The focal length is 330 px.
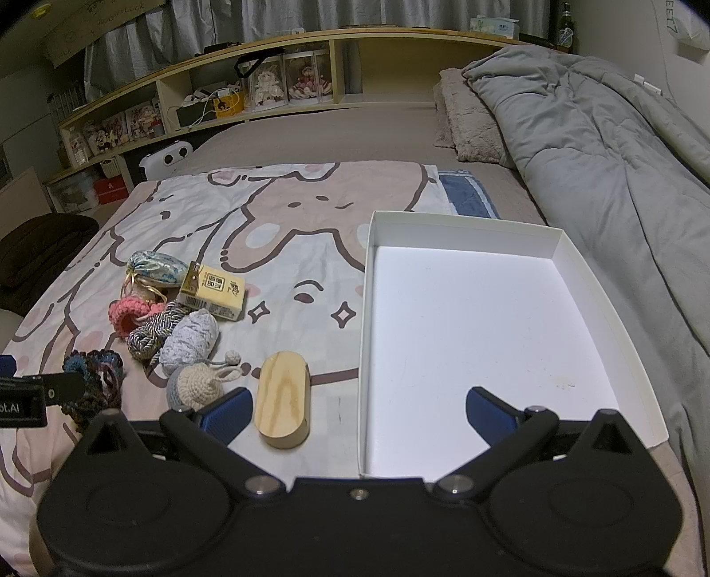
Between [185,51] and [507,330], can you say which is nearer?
[507,330]

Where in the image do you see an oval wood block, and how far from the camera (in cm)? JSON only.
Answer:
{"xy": [284, 404], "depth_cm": 26.1}

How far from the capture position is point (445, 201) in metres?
0.496

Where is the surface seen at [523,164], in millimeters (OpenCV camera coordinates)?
(325, -292, 564)

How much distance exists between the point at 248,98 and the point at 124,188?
749mm

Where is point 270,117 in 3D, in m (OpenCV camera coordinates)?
(-0.333, -0.695, 1.026)

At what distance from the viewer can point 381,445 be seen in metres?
0.250

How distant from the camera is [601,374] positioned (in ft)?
0.921

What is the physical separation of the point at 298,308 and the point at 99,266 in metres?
0.398

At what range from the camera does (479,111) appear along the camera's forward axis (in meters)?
0.683

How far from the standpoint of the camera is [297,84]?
100.9cm

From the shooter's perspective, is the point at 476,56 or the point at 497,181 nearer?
the point at 497,181

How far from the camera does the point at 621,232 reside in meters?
0.341

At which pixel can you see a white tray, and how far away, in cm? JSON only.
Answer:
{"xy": [573, 258], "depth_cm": 36.2}

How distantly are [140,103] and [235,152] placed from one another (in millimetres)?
881

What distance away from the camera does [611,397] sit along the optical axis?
0.260m

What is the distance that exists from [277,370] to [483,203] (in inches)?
17.00

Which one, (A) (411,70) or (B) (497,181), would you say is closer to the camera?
(B) (497,181)

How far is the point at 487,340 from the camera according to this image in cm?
31.9
